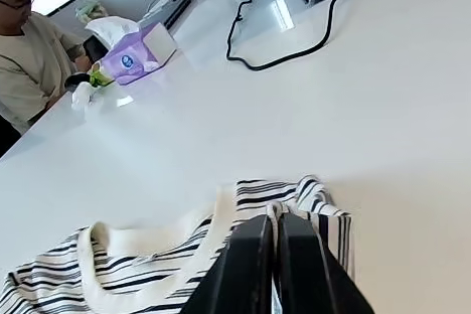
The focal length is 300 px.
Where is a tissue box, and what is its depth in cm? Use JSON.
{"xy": [143, 51], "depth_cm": 60.0}
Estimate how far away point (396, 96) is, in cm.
25.9
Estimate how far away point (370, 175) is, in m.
0.214
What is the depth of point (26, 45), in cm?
111.3
